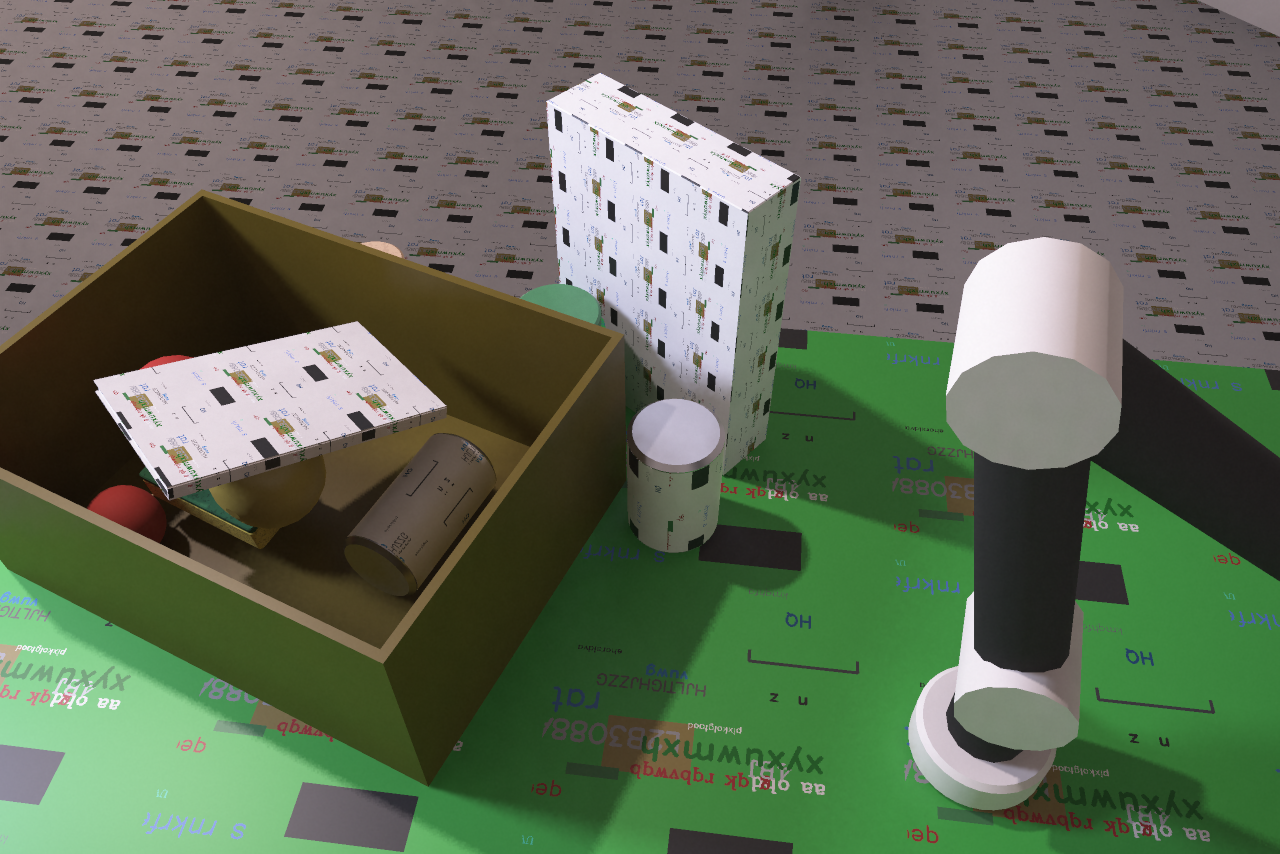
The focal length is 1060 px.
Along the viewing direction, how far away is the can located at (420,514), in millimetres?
795mm.
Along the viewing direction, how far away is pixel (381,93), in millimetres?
2968mm.
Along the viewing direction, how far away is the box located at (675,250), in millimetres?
775mm.
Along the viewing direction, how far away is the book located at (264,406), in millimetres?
744mm.
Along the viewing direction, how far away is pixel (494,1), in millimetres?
3324mm.
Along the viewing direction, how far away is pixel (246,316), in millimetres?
985mm.
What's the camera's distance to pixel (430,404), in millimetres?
I'd estimate 777mm.
